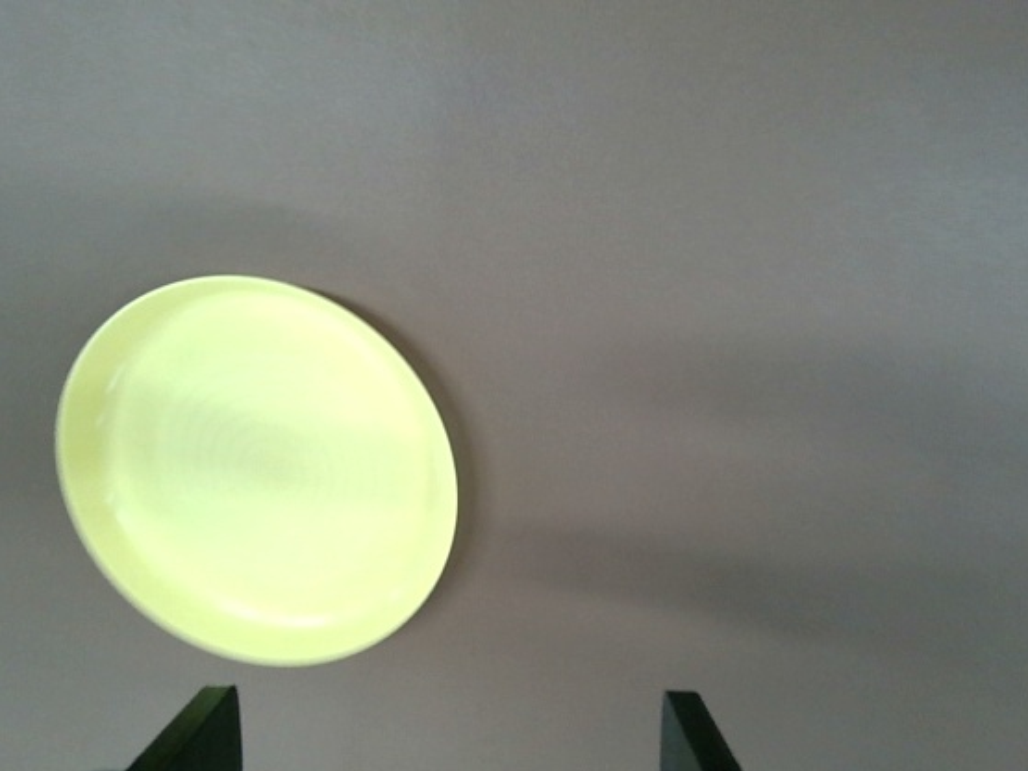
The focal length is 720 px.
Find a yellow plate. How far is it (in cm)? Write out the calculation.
Position in the image: (256, 471)
Edge pixels: (108, 321), (407, 619)
Size in the image = √((407 − 108)² + (619 − 321)²) = 422 px
True size ≈ 18.5 cm
Depth = focal length × true size ÷ size in the image = 720 × 18.5 ÷ 422 = 31.6 cm
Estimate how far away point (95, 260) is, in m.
0.309
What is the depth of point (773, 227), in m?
0.276
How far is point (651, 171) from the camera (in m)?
0.275
